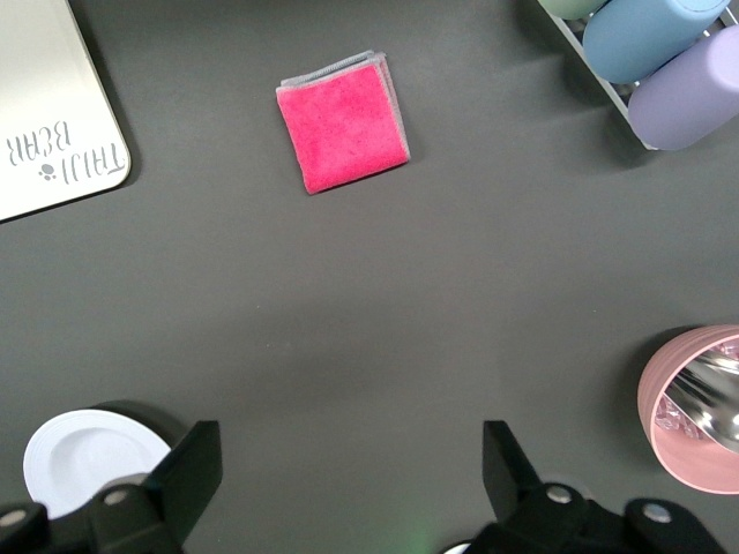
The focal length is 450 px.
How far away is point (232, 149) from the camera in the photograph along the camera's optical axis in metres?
0.507

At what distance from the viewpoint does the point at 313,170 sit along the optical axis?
486 mm

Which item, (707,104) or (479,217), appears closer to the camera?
(707,104)

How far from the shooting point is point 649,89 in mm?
403

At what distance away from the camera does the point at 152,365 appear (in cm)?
58.6

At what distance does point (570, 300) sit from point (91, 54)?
614mm

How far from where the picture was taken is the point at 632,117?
43.6 cm

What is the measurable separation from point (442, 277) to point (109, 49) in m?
0.452

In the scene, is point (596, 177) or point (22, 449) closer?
point (596, 177)

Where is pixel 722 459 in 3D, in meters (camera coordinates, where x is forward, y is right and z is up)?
(0.530, 0.417, -0.217)

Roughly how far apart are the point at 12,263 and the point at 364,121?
475 millimetres

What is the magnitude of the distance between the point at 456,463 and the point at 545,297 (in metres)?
0.255

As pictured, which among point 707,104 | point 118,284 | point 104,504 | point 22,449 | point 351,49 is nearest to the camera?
point 104,504

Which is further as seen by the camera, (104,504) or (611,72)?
(611,72)

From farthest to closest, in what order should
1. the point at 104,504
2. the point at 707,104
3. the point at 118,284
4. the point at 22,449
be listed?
the point at 22,449
the point at 118,284
the point at 707,104
the point at 104,504

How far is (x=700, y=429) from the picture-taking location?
0.540 meters

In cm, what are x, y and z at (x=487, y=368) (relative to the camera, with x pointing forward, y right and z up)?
(56.4, 14.4, -11.4)

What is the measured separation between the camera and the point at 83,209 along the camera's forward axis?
0.533m

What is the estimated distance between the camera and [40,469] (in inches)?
23.65

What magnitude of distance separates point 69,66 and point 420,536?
29.15 inches

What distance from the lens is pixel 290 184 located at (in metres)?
0.514

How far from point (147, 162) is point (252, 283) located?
0.604ft

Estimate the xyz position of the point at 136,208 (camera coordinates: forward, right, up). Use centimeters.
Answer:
(53.0, -28.3, 8.4)
